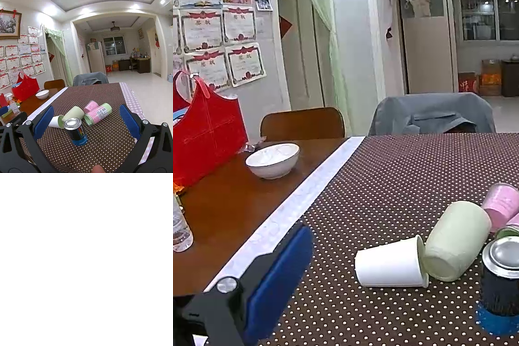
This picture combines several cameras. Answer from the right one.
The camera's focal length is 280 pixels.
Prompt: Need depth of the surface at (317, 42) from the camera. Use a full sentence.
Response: The surface at (317, 42) sits 2386 millimetres from the camera.

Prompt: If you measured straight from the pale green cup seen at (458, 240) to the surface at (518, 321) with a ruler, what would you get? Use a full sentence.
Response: A string stretched from the pale green cup seen at (458, 240) to the surface at (518, 321) would measure 134 millimetres.

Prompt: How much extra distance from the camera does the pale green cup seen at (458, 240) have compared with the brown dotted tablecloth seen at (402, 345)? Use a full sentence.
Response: Relative to the camera, the pale green cup seen at (458, 240) is deeper than the brown dotted tablecloth seen at (402, 345) by 60 millimetres.

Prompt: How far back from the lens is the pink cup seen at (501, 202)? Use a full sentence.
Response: In this image, the depth of the pink cup seen at (501, 202) is roughly 396 millimetres.

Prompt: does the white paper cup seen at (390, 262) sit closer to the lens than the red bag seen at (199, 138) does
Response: yep

